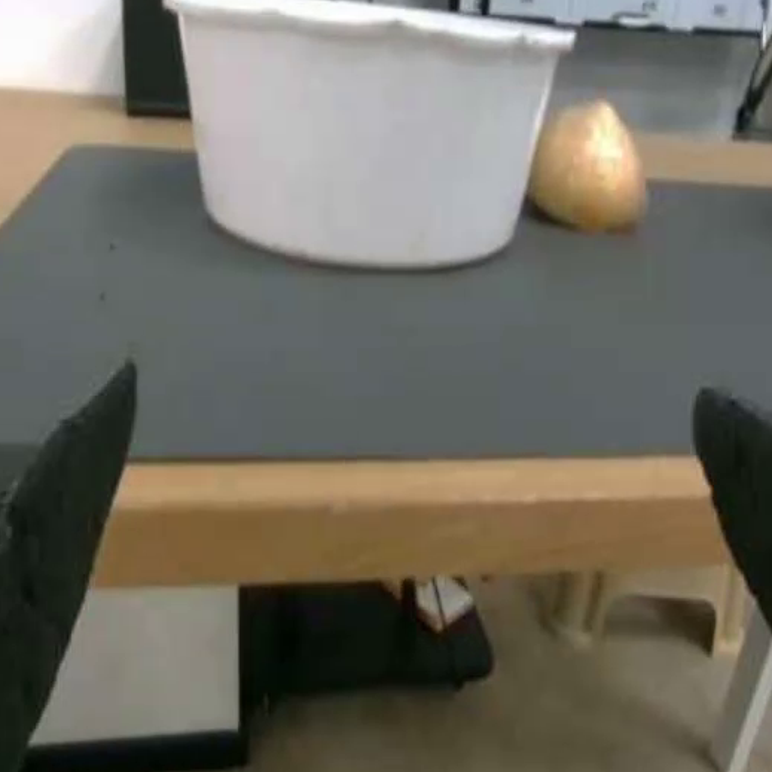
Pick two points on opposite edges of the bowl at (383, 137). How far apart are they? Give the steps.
Actual size ~ 18.5 cm
Edge pixels: (191, 116), (533, 154)
Size in pixels = sqrt((533 - 191)**2 + (154 - 116)**2) = 344 px
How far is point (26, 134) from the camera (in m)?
0.590
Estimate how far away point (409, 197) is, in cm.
36.0
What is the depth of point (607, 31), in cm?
287.1
